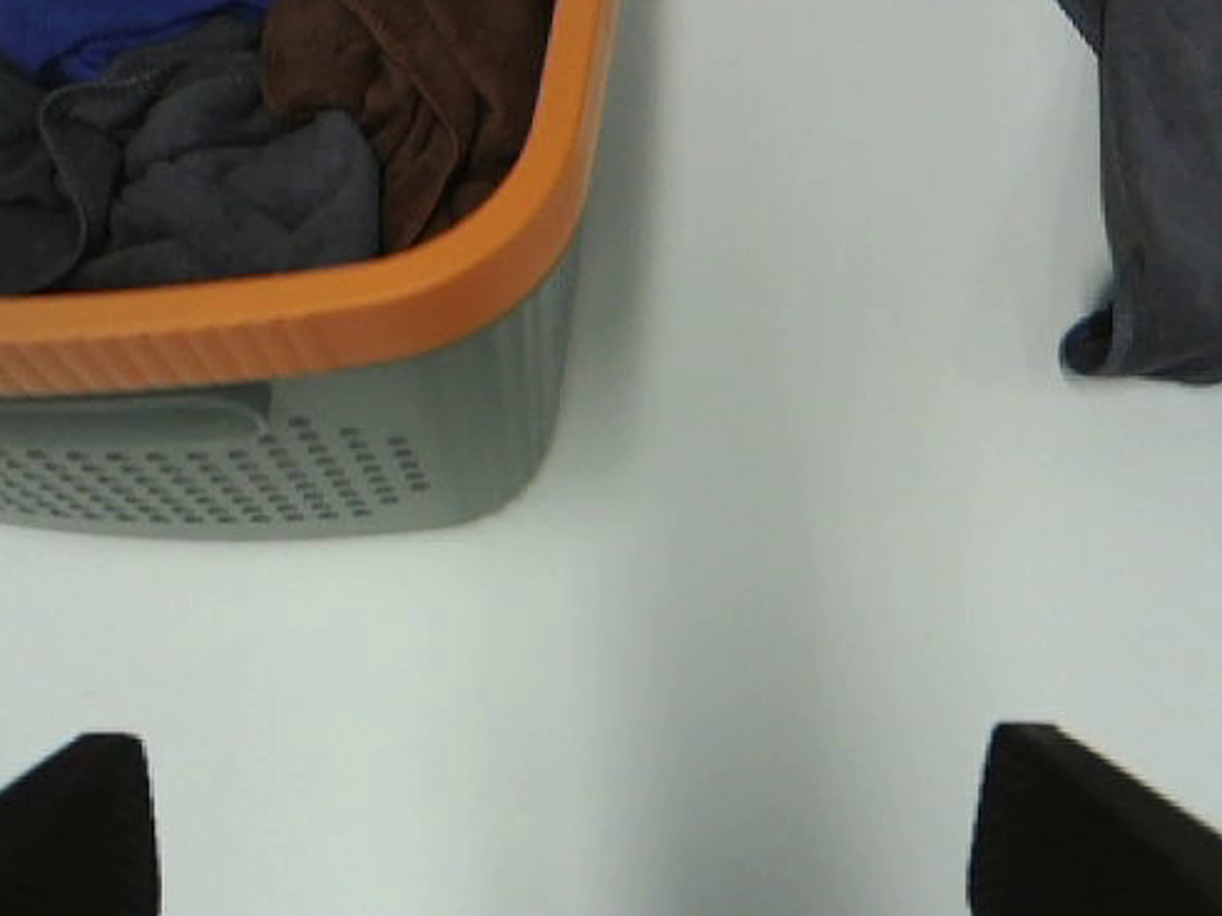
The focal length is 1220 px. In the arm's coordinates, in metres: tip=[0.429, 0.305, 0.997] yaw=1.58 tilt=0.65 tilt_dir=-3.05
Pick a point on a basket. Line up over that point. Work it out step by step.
Basket: at (377, 397)
Spot straight below the gripper: (594, 840)
Offset right in the picture ≈ -0.047 m
Offset up in the picture ≈ 0.094 m
Picture right, in the arm's axes = (cos(yaw), sin(yaw)) = (cos(1.58), sin(1.58)) = (-0.009, 1.000)
Picture up, in the arm's axes = (-sin(yaw), cos(yaw)) = (-1.000, -0.009)
Move = offset right × picture right + offset up × picture up = -0.047 × (-0.009, 1.000) + 0.094 × (-1.000, -0.009) = (-0.094, -0.048) m
Target = tip + move = (0.429, 0.305) + (-0.094, -0.048) = (0.335, 0.257) m
Distance to move = √((-0.094)² + (-0.048)²) = 0.106 m
Lined up before the move (within 0.02 m)? 0.106 ≥ 0.02, so no
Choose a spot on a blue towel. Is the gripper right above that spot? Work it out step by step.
Blue towel: at (55, 13)
Spot straight below the gripper: (594, 840)
Offset right in the picture ≈ -0.170 m
Offset up in the picture ≈ 0.252 m
Picture right, in the arm's axes = (cos(yaw), sin(yaw)) = (cos(1.58), sin(1.58)) = (-0.009, 1.000)
Picture up, in the arm's axes = (-sin(yaw), cos(yaw)) = (-1.000, -0.009)
Move = offset right × picture right + offset up × picture up = -0.170 × (-0.009, 1.000) + 0.252 × (-1.000, -0.009) = (-0.250, -0.172) m
Target = tip + move = (0.429, 0.305) + (-0.250, -0.172) = (0.179, 0.133) m
Distance to move = √((-0.250)² + (-0.172)²) = 0.303 m
Lined up (within 0.02 m)? 0.303 ≥ 0.02, so no
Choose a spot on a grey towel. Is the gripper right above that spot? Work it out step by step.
Grey towel: at (145, 175)
Spot straight below the gripper: (594, 840)
Offset right in the picture ≈ -0.130 m
Offset up in the picture ≈ 0.186 m
Picture right, in the arm's axes = (cos(yaw), sin(yaw)) = (cos(1.58), sin(1.58)) = (-0.009, 1.000)
Picture up, in the arm's axes = (-sin(yaw), cos(yaw)) = (-1.000, -0.009)
Move = offset right × picture right + offset up × picture up = -0.130 × (-0.009, 1.000) + 0.186 × (-1.000, -0.009) = (-0.185, -0.132) m
Target = tip + move = (0.429, 0.305) + (-0.185, -0.132) = (0.244, 0.173) m
Distance to move = √((-0.185)² + (-0.132)²) = 0.227 m
Lined up (within 0.02 m)? 0.227 ≥ 0.02, so no
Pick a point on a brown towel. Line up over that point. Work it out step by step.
Brown towel: at (421, 43)
Spot straight below the gripper: (594, 840)
Offset right in the picture ≈ -0.052 m
Offset up in the picture ≈ 0.236 m
Picture right, in the arm's axes = (cos(yaw), sin(yaw)) = (cos(1.58), sin(1.58)) = (-0.009, 1.000)
Picture up, in the arm's axes = (-sin(yaw), cos(yaw)) = (-1.000, -0.009)
Move = offset right × picture right + offset up × picture up = -0.052 × (-0.009, 1.000) + 0.236 × (-1.000, -0.009) = (-0.236, -0.054) m
Target = tip + move = (0.429, 0.305) + (-0.236, -0.054) = (0.193, 0.251) m
Distance to move = √((-0.236)² + (-0.054)²) = 0.242 m
Lined up before the move (within 0.02 m)? 0.242 ≥ 0.02, so no
